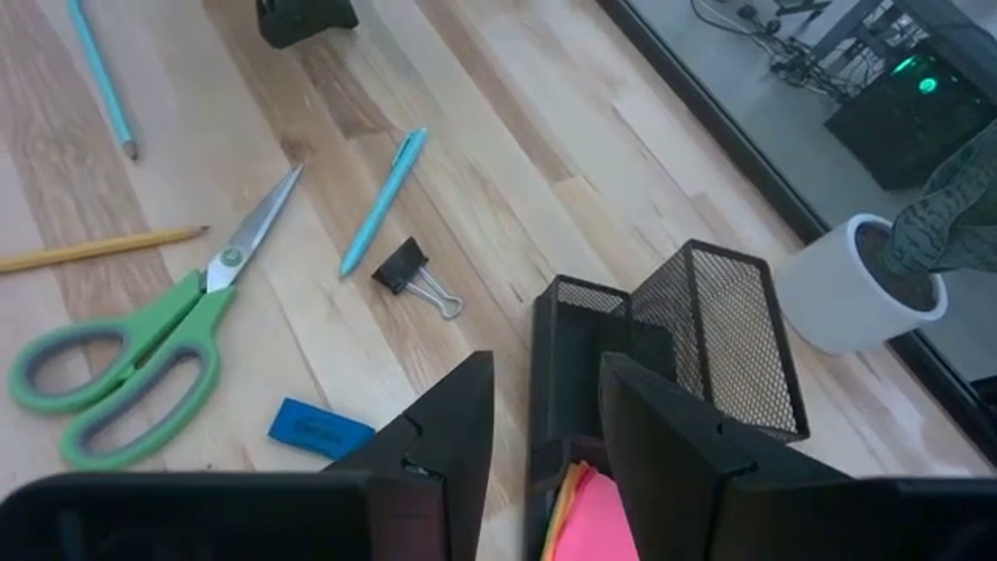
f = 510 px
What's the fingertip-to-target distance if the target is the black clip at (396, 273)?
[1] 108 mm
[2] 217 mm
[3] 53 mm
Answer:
[2]
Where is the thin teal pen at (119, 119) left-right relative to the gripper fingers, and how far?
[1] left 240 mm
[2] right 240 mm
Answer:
[1]
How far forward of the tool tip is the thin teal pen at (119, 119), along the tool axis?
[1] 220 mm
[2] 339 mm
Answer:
[1]
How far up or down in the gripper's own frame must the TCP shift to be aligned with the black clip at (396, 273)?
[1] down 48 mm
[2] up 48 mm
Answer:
[1]
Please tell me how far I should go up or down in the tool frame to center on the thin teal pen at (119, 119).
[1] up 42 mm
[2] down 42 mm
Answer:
[1]
